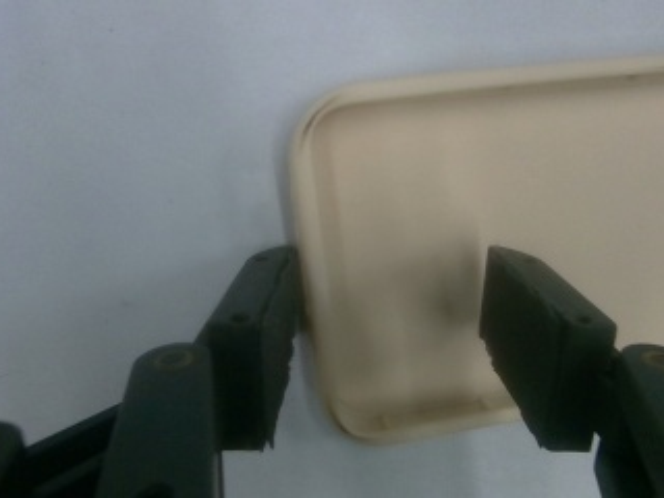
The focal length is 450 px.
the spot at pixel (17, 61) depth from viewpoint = 9.4 centimetres
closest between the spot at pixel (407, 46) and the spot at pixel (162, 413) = the spot at pixel (162, 413)
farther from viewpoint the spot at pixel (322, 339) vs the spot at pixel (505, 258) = the spot at pixel (322, 339)
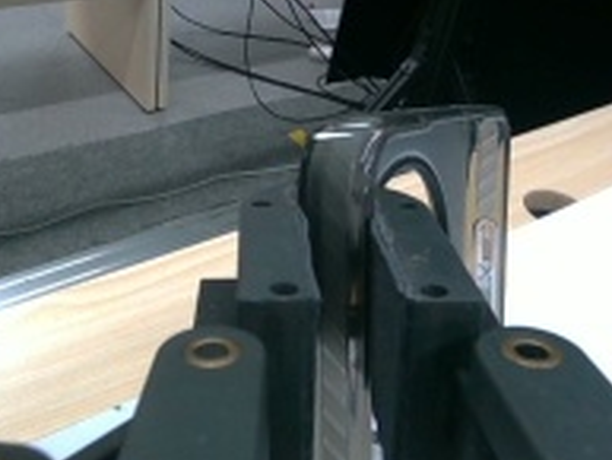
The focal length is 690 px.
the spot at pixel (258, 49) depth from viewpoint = 212.1 centimetres
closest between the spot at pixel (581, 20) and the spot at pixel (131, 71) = the spot at pixel (581, 20)
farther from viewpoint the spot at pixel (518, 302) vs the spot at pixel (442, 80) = the spot at pixel (442, 80)
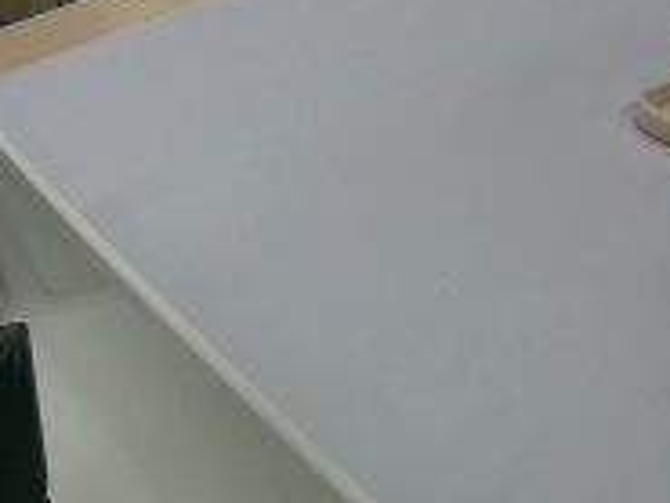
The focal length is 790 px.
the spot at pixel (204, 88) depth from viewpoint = 38.5 centimetres
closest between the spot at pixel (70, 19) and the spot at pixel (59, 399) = the spot at pixel (59, 399)
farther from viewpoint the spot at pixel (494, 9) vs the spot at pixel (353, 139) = the spot at pixel (494, 9)
